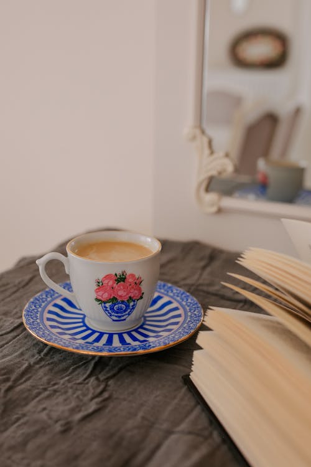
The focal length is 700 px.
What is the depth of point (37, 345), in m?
0.559
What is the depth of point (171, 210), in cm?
84.4
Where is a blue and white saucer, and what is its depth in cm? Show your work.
Pixel: (136, 340)
Endpoints: (24, 324), (201, 322)
Size in pixels = √((201 − 24)² + (324 − 322)²) = 177 px
Actual size ≈ 14.6 cm
Distance = focal length × actual size ÷ size in pixels = 700 × 14.6 ÷ 177 = 57.7 cm
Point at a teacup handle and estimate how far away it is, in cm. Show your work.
Pixel: (50, 281)
Endpoints: (45, 254), (78, 307)
Size in pixels = √((78 − 45)² + (307 − 254)²) = 62 px
Actual size ≈ 5.2 cm
Distance = focal length × actual size ÷ size in pixels = 700 × 5.2 ÷ 62 = 58.7 cm
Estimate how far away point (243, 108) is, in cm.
81.8
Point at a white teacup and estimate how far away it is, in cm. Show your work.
Pixel: (110, 276)
Endpoints: (38, 265), (156, 284)
Size in pixels = √((156 − 38)² + (284 − 265)²) = 120 px
Actual size ≈ 9.7 cm
Distance = focal length × actual size ÷ size in pixels = 700 × 9.7 ÷ 120 = 56.6 cm
